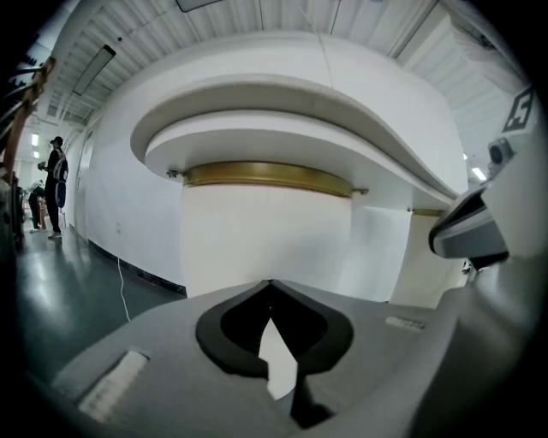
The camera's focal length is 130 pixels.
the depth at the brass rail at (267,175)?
0.13 m
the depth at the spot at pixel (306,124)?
0.09 m
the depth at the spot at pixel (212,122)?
0.09 m
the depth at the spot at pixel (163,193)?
0.73 m
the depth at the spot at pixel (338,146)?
0.10 m
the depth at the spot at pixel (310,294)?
0.08 m
